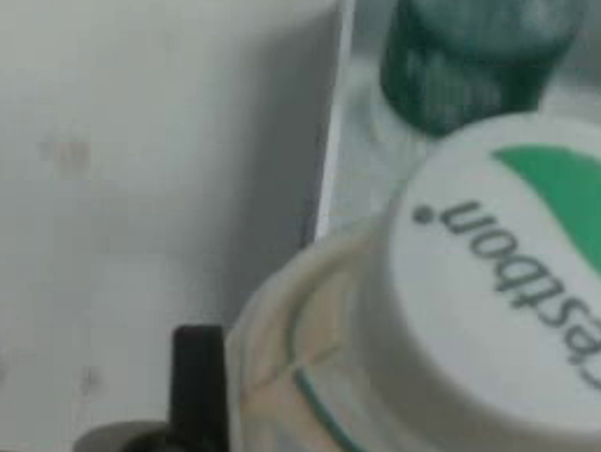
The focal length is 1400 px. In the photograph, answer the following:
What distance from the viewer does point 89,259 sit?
1.695 feet

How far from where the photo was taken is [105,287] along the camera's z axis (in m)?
0.512

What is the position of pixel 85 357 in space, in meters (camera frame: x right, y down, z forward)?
(-0.076, 0.047, 0.499)

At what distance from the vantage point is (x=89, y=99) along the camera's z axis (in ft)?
1.798

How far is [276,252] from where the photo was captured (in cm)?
52.3

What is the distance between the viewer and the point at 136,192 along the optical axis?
1.742 feet

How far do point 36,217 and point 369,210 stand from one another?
125 mm

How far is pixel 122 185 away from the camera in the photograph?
1.746ft

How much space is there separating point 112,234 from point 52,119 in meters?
0.056

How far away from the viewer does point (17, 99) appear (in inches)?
21.48

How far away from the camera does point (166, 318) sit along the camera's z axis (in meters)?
0.508

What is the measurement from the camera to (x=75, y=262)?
51.6 cm

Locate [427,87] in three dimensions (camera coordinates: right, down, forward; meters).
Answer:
(0.043, -0.047, 0.483)

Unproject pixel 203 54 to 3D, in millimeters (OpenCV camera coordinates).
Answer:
(-38, -69, 562)
